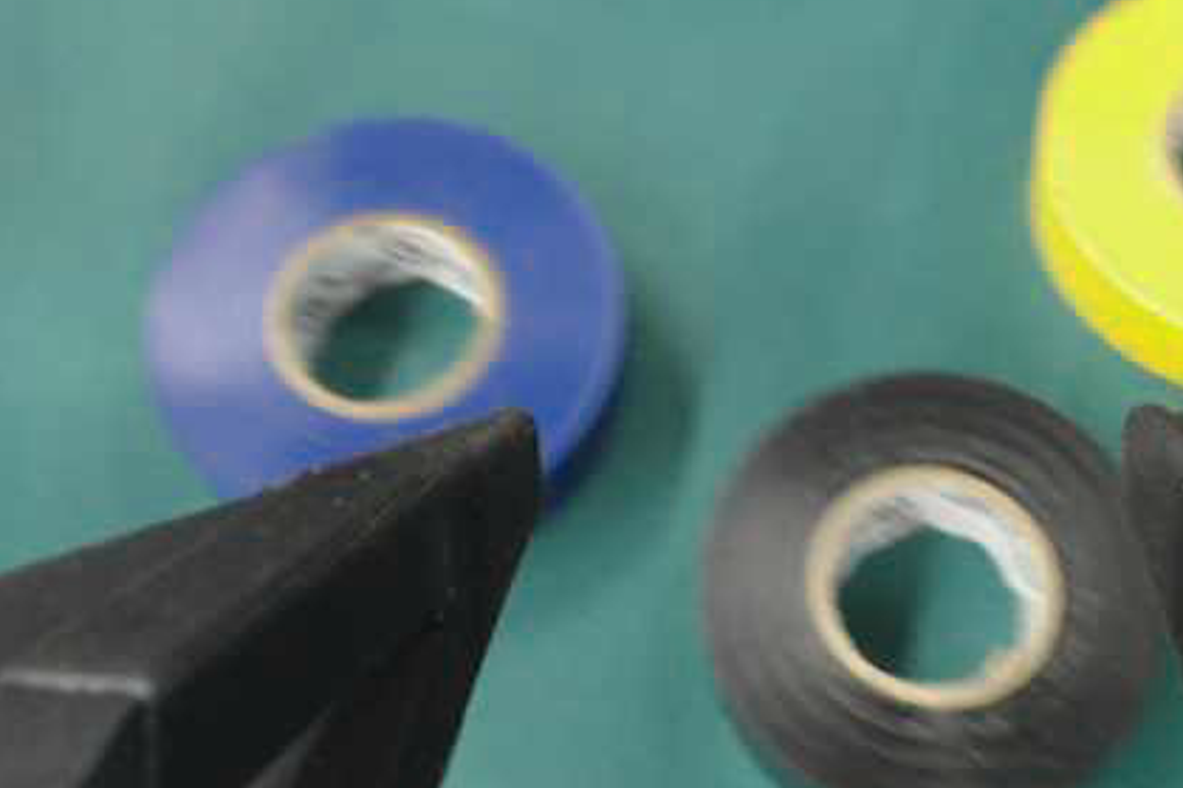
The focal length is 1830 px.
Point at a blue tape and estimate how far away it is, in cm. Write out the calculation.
Location: (269, 264)
Edges: (149, 319), (622, 286)
Size in pixels = sqrt((622 - 149)^2 + (319 - 286)^2) = 474 px
Real size ≈ 7.3 cm
Distance = focal length * real size / size in pixels = 1830 * 7.3 / 474 = 28.2 cm
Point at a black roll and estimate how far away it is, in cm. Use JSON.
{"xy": [967, 458], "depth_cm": 27.7}
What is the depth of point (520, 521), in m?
0.154
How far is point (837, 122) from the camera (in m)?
0.325
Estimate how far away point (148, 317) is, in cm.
28.5
